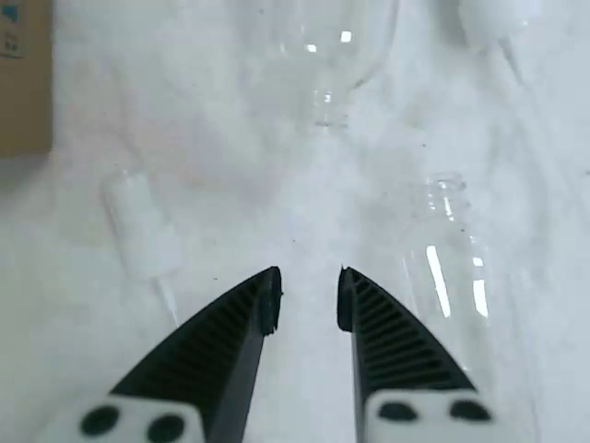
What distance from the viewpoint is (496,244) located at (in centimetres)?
17.0

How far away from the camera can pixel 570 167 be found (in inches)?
6.40

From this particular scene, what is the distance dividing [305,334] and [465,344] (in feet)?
0.227

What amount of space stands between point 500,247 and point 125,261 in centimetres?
15.7

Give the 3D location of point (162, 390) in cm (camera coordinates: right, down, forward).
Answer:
(-2.8, 3.4, 8.4)

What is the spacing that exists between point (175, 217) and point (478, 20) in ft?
0.452

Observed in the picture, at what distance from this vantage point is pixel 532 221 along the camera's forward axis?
168 mm

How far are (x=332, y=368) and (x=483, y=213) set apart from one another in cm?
9.3

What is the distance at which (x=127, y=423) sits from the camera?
7.1 centimetres

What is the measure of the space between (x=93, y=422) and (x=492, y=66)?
0.163 metres

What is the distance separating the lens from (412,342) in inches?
3.92

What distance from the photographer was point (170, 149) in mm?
166

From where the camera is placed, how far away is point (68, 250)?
0.583 feet

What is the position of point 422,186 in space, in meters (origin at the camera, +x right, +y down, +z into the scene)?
(0.048, -0.014, 0.165)

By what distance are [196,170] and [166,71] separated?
3.8cm

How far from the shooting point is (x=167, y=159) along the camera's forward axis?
0.547 ft

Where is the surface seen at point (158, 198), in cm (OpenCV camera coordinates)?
(-5.9, -0.9, 17.2)

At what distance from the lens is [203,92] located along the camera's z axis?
0.524 feet
